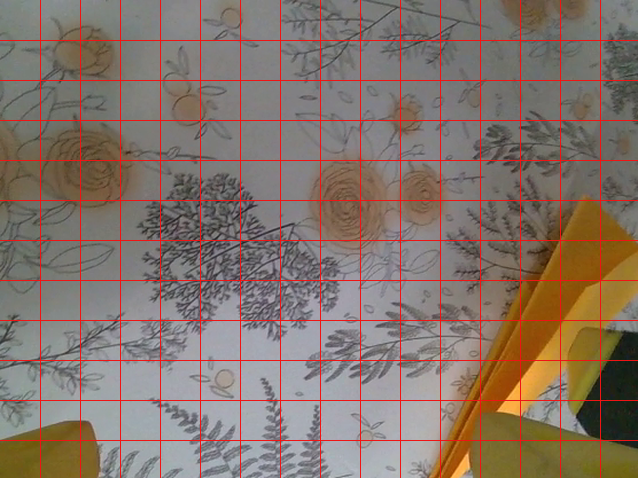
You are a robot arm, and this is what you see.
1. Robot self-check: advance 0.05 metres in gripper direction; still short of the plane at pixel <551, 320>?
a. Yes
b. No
a
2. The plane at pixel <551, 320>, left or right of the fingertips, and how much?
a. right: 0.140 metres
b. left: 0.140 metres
a
